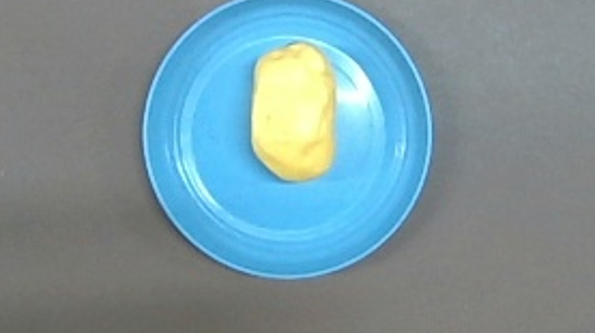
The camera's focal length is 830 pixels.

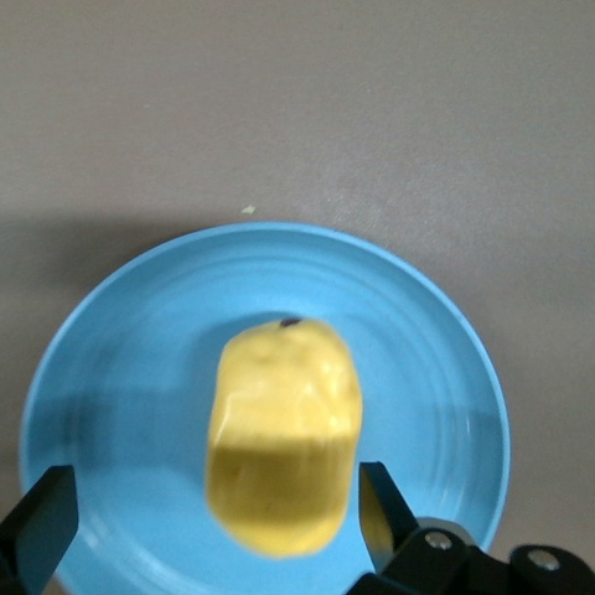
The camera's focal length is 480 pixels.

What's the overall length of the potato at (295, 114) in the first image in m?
0.092 metres.
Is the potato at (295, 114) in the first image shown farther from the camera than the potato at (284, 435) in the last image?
Yes.
